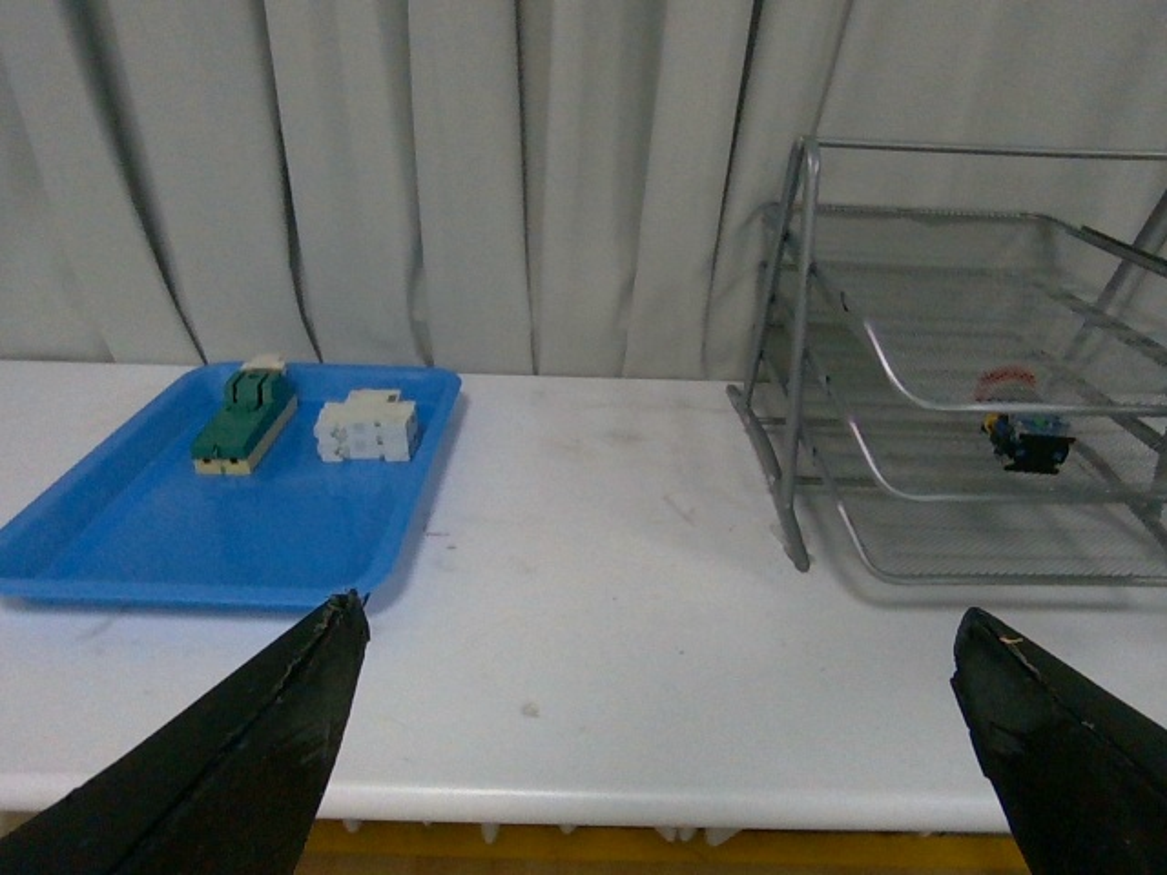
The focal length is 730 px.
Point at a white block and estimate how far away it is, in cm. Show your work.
Location: (369, 429)
Opposite edges: (316, 425), (416, 425)
Apparent span = 416 - 316 = 100 px
Real span ~ 8.3 cm
Depth = focal length * real span / apparent span = 730 * 8.3 / 100 = 60.6 cm
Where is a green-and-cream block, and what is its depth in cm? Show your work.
Location: (243, 416)
Opposite edges: (221, 408), (277, 439)
Apparent span = sqrt((277 - 221)**2 + (439 - 408)**2) = 64 px
Real span ~ 5.4 cm
Depth = focal length * real span / apparent span = 730 * 5.4 / 64 = 61.6 cm
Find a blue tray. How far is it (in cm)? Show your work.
Location: (166, 529)
Opposite edges: (58, 480), (425, 491)
Apparent span = sqrt((425 - 58)**2 + (491 - 480)**2) = 367 px
Real span ~ 27.4 cm
Depth = focal length * real span / apparent span = 730 * 27.4 / 367 = 54.5 cm
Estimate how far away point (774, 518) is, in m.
0.571
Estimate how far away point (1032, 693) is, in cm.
8.2
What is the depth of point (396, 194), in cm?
66.0
